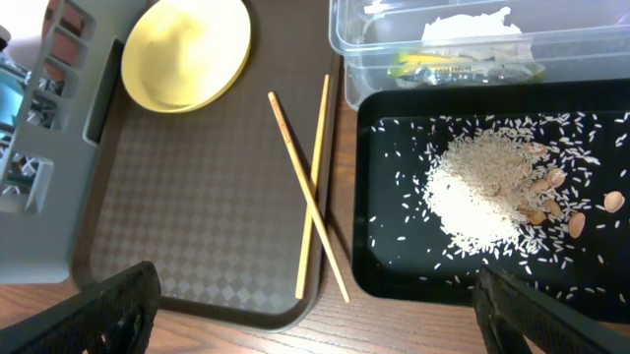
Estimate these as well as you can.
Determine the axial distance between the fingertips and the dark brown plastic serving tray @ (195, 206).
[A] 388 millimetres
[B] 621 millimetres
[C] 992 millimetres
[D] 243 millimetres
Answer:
[D]
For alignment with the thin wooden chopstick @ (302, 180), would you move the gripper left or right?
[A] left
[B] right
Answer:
[A]
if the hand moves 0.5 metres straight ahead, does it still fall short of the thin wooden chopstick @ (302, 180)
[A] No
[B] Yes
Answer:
[A]
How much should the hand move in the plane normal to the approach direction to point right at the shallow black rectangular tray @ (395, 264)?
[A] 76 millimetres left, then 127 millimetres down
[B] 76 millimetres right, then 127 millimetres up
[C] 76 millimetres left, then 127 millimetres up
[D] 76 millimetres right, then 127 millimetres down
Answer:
[D]
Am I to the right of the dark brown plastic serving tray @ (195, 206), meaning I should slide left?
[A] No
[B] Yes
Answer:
[B]
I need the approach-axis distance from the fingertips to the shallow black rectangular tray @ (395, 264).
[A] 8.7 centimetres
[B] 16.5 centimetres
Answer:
[B]
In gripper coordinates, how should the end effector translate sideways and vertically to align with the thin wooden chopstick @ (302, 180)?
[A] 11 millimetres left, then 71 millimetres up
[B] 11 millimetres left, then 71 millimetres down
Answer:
[B]
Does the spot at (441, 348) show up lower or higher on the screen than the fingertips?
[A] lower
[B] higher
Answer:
[A]
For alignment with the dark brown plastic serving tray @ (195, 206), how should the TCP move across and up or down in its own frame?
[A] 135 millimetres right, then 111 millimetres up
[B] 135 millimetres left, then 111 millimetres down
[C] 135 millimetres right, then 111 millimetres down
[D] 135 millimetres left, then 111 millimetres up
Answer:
[B]
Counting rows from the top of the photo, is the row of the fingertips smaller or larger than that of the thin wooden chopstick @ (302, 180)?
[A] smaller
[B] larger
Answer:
[B]
